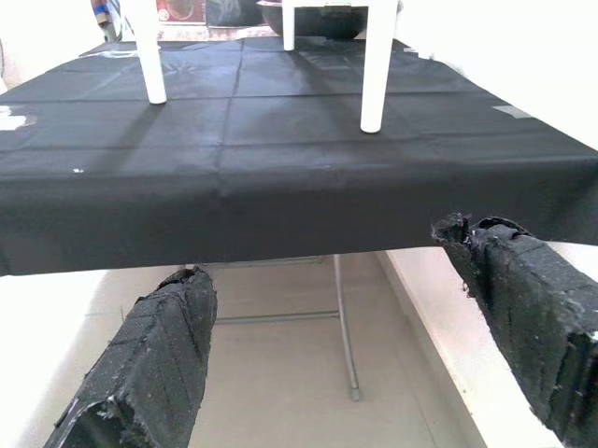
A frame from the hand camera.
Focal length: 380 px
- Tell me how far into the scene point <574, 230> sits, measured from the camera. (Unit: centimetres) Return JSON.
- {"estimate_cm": 45.3}
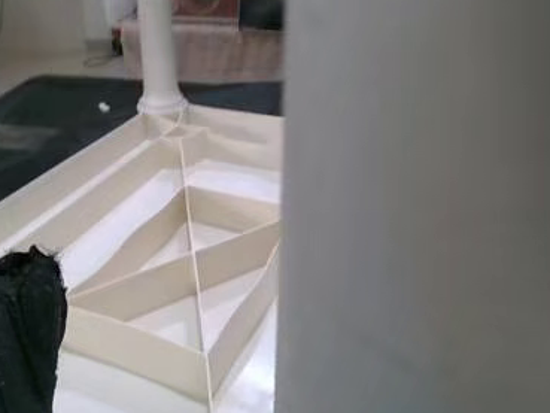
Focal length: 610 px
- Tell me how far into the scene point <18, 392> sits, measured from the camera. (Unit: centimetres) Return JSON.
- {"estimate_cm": 7.8}
